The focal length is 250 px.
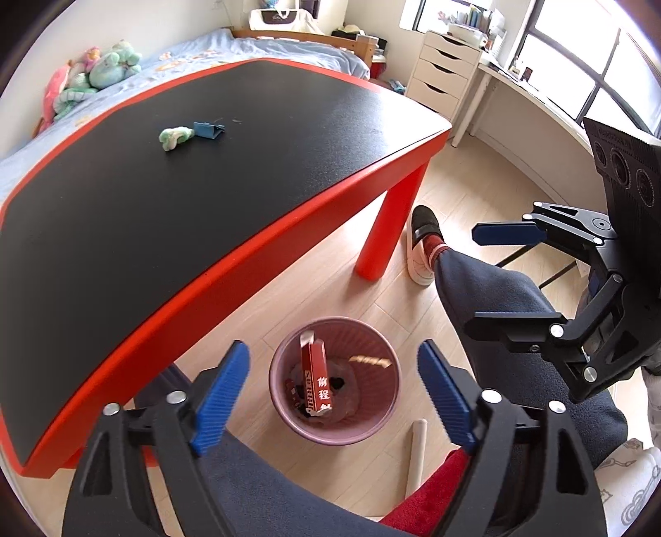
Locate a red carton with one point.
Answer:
(315, 378)

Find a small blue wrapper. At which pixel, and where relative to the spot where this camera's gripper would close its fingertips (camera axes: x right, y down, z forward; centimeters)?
(207,129), offset (-12.8, -18.9, 7.3)

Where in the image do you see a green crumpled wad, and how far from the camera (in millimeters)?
(176, 138), 186 millimeters

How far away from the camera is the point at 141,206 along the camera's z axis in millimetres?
153

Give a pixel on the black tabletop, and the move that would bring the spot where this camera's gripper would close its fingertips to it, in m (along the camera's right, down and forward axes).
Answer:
(123, 215), offset (-0.168, -0.086, 0.017)

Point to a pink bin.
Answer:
(334, 430)

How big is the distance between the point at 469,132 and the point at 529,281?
183.9 centimetres

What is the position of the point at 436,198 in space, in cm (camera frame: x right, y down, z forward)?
(44.0, -35.1, 98.9)

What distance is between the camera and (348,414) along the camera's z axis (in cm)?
48.8

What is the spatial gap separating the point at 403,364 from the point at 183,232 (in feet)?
1.953

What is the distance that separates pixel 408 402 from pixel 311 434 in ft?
1.099

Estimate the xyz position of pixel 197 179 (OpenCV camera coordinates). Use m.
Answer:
(-0.111, -0.082, 0.175)

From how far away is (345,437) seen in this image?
0.341m

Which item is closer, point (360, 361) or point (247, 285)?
point (247, 285)

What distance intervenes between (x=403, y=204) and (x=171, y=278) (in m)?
0.455

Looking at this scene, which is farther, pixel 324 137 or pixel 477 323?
pixel 324 137

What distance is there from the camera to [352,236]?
79.4 cm

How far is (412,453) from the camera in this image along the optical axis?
48.1cm

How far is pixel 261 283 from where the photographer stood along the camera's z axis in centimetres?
17.8

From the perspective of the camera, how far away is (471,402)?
0.223ft

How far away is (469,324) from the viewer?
114 millimetres

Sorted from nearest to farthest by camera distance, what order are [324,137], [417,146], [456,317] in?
[324,137] → [417,146] → [456,317]
